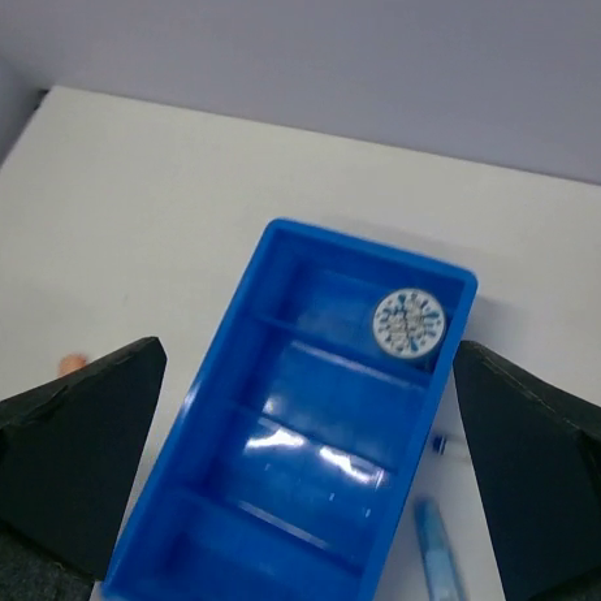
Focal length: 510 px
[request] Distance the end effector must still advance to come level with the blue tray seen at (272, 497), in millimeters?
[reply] ~69 mm
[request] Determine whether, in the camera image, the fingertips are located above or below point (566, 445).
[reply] above
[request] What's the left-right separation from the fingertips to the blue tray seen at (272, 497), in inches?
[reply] 1.7 in left
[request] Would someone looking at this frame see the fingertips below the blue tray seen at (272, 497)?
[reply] no
